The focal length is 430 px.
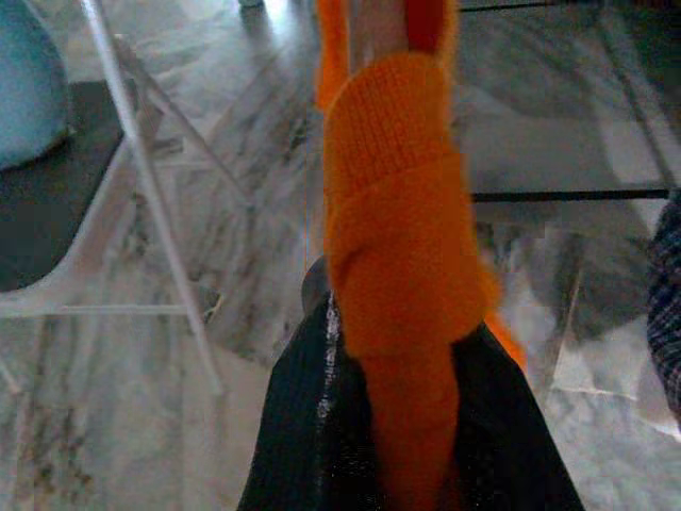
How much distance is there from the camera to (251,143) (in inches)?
40.58

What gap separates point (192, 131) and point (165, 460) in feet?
1.777

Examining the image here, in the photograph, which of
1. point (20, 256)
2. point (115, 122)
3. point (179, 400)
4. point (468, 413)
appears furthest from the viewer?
point (179, 400)

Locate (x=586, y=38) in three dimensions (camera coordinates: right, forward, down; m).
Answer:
(0.585, 1.020, -0.500)

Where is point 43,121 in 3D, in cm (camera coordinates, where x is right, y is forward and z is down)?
(-34.1, 49.4, -14.6)

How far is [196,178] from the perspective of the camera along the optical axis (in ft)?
3.289

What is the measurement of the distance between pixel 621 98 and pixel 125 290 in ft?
3.692

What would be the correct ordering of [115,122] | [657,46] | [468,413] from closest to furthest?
[468,413] → [115,122] → [657,46]

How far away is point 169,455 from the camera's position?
0.721 m

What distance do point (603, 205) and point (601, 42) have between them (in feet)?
1.499

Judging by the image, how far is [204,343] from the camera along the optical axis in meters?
0.694

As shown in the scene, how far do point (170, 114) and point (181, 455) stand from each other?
1.793ft

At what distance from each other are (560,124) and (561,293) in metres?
0.390

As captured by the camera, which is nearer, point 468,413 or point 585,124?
point 468,413

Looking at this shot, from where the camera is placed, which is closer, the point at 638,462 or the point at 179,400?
the point at 638,462

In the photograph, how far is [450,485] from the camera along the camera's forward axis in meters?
0.058

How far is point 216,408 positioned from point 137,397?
155 mm

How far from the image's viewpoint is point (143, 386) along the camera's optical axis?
78.4 cm

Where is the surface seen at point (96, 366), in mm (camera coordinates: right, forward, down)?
(-463, 817, 222)

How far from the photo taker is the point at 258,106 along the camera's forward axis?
42.90 inches

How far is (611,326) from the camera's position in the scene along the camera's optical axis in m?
0.713

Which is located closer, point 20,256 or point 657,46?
point 20,256

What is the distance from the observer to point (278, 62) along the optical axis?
1162 millimetres
